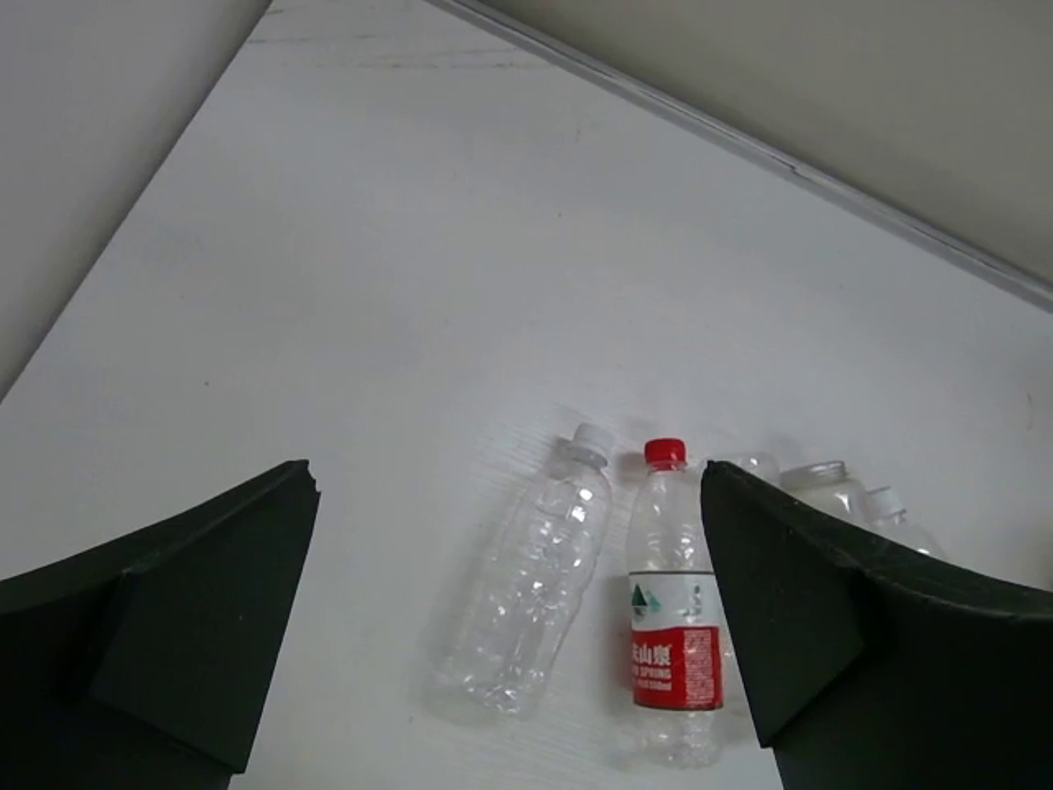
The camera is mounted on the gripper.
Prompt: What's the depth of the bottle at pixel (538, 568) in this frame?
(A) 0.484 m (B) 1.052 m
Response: A

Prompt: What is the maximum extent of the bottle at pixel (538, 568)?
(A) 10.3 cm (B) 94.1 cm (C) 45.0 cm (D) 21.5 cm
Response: D

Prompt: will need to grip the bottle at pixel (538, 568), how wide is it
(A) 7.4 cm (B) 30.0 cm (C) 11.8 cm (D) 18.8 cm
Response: A

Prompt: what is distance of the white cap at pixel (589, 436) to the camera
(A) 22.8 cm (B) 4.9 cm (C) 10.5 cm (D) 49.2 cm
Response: D

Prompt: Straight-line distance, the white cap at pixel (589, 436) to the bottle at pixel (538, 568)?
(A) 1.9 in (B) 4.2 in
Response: B

